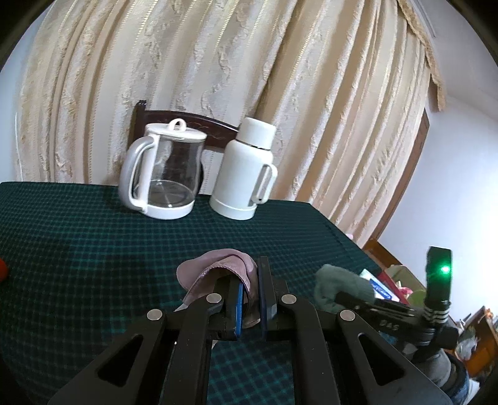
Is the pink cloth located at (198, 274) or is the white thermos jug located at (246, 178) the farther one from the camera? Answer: I think the white thermos jug.
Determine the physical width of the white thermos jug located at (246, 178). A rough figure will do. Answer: Around 13 centimeters across.
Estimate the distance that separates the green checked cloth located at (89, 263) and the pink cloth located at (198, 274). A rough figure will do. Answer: roughly 24 centimeters
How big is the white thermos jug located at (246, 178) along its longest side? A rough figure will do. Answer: Around 24 centimeters, longest side.
